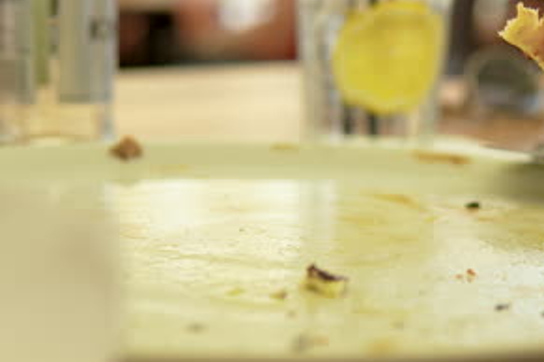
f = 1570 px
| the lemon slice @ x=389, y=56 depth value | 75.8 cm |
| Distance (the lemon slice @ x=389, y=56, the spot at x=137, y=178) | 18.8 cm |
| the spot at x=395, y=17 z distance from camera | 75.7 cm |
